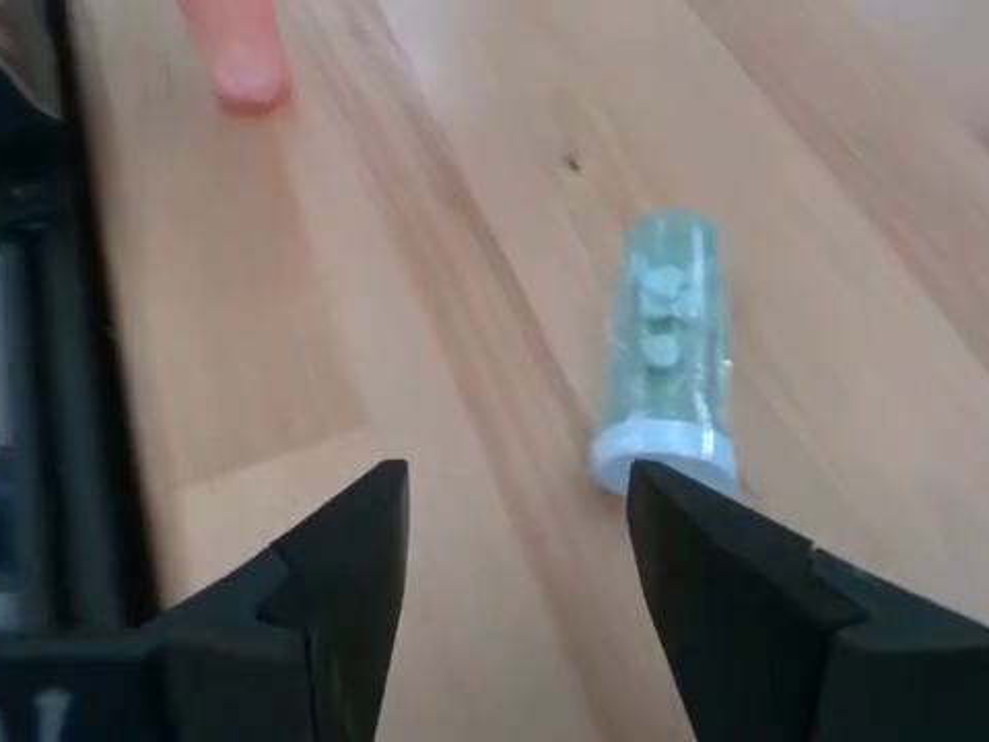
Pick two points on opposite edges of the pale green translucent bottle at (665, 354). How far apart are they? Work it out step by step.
Real size: about 2.4 cm
Endpoints: (612, 354), (728, 354)
Size in pixels = 728 - 612 = 116 px
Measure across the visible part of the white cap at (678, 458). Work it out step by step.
Real size: about 2.7 cm
Endpoints: (591, 455), (734, 460)
Size in pixels = sqrt((734 - 591)^2 + (460 - 455)^2) = 143 px
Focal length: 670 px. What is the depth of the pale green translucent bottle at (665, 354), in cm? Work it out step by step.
Distance = focal length * real size / size in pixels = 670 * 2.4 / 116 = 13.9 cm
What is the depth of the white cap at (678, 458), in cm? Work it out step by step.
Distance = focal length * real size / size in pixels = 670 * 2.7 / 143 = 12.7 cm
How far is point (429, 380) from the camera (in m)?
0.16
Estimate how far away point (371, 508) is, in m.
0.08
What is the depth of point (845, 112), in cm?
19.1
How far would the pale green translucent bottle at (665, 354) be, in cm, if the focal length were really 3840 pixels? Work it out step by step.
Distance = focal length * real size / size in pixels = 3840 * 2.4 / 116 = 79.4 cm
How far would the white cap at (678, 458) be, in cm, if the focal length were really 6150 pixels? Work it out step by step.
Distance = focal length * real size / size in pixels = 6150 * 2.7 / 143 = 116.1 cm
